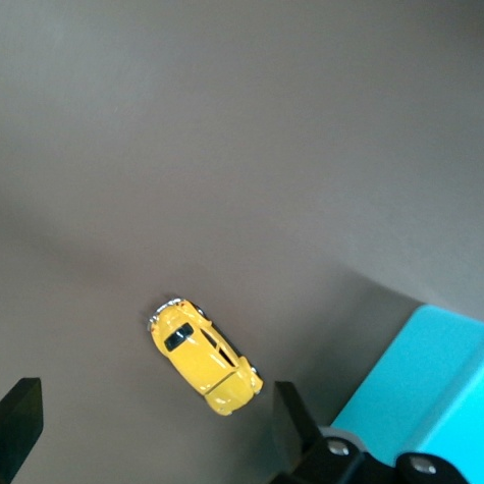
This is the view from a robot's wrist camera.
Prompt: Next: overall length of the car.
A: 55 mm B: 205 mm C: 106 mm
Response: C

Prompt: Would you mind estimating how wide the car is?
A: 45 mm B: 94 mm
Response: A

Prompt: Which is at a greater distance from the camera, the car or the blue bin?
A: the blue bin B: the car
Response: B

